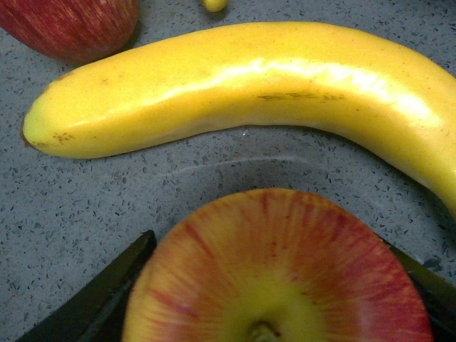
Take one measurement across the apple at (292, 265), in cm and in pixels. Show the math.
Actual span ≈ 5.9 cm
Edges: (144, 265), (400, 265)
Span in pixels = 400 - 144 = 256 px
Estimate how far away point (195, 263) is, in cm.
6.1
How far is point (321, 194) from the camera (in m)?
0.125
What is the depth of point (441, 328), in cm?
6.6
